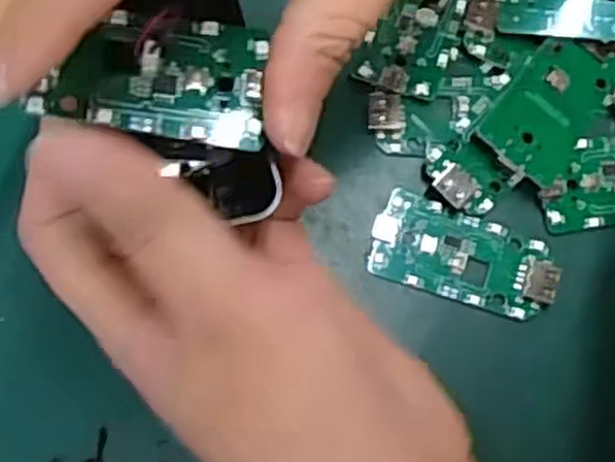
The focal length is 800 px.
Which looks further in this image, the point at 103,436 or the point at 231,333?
the point at 103,436

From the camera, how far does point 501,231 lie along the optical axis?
283mm

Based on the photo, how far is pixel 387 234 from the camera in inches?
11.06

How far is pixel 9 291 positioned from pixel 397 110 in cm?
14.9

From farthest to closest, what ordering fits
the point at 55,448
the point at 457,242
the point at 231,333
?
the point at 457,242, the point at 55,448, the point at 231,333

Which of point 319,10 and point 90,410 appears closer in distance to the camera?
point 319,10

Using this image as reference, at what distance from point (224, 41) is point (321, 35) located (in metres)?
0.029

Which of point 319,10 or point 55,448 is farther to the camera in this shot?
point 55,448

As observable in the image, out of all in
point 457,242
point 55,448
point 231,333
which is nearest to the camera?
point 231,333

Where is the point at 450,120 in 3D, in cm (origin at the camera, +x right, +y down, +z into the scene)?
(5.1, -4.0, 29.0)

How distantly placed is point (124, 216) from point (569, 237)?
0.580ft

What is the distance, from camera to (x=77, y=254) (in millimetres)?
188

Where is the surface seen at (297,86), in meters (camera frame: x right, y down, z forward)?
(-0.002, -0.033, 0.183)

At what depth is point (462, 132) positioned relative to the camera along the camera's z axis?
0.941 ft

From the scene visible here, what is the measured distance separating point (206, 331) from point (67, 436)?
122 millimetres

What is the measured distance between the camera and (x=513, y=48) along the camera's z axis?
295mm

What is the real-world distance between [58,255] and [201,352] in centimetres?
5.2

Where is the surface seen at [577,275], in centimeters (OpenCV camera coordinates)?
(9.4, 1.6, 28.4)

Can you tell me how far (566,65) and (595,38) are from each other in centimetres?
1.4

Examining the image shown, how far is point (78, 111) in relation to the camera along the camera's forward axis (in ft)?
0.601

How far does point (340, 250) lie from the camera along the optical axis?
280mm

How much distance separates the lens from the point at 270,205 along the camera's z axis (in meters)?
0.192

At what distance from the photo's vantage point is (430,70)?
0.291 m
